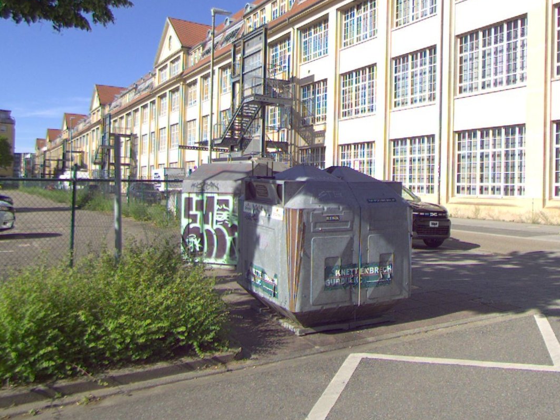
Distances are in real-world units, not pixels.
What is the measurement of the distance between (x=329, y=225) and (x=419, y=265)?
4.72 metres

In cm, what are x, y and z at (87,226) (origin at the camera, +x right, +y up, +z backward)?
(-655, -52, -1827)

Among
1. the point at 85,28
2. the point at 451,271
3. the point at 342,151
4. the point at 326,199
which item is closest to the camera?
the point at 85,28

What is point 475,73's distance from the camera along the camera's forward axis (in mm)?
27368

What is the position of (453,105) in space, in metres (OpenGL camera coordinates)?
(9.81, 5.69, -28.58)

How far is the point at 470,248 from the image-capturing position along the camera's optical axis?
1264 centimetres

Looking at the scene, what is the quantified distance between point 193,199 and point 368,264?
468 cm

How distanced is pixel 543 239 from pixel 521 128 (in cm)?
1125

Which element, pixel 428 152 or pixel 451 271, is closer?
pixel 451 271

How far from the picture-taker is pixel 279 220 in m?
5.06

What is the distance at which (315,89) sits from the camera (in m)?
42.8

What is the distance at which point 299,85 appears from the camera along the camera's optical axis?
146 feet

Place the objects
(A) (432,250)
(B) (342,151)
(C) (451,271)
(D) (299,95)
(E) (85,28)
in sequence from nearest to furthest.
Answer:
(E) (85,28) → (C) (451,271) → (A) (432,250) → (B) (342,151) → (D) (299,95)

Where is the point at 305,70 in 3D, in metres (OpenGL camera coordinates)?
(2.22, 11.26, -43.21)

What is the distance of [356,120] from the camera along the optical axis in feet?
122

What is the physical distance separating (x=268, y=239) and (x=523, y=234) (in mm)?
14494

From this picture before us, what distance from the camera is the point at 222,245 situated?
9.05 metres

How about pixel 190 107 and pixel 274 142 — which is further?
pixel 190 107

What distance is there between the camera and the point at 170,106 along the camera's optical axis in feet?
249

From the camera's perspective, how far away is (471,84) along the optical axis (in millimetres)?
28038

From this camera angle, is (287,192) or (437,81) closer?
(287,192)

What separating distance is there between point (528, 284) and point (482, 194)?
2029 centimetres

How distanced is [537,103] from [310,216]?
2264 cm
